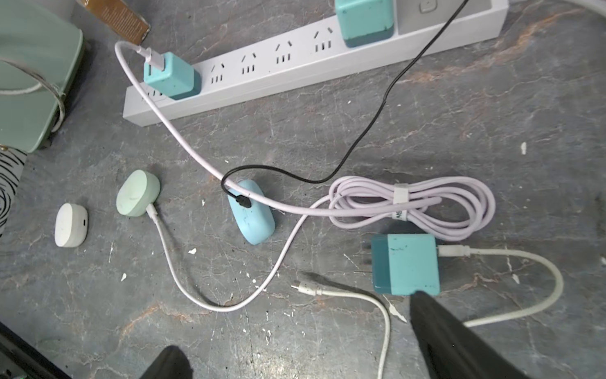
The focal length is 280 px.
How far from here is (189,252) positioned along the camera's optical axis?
31.6 cm

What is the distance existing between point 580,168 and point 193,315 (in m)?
0.37

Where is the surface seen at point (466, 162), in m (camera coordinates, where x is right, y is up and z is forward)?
(0.145, 0.022, 0.250)

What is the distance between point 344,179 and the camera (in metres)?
0.26

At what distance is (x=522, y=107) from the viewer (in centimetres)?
25.0

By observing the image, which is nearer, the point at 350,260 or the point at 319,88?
the point at 350,260

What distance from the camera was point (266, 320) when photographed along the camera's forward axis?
0.26 metres

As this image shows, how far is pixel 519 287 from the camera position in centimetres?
21.0

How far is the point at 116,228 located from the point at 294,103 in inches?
11.37

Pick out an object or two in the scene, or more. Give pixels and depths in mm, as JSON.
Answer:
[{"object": "loose teal charger", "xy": [404, 265], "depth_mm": 211}, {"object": "white earbud case", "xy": [70, 224], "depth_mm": 382}]

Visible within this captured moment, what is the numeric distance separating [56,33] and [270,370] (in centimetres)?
58.2

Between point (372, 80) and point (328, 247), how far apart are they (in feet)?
0.57

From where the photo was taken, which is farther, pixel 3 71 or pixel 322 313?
pixel 3 71

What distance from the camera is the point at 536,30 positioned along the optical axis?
0.27 metres

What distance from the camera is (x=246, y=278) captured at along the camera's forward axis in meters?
0.28

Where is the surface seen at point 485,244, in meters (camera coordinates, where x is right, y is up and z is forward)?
(0.147, -0.042, 0.225)

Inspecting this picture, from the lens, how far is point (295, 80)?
0.31 m

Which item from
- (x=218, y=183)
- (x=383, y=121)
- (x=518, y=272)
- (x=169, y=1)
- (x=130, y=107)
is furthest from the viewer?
(x=169, y=1)
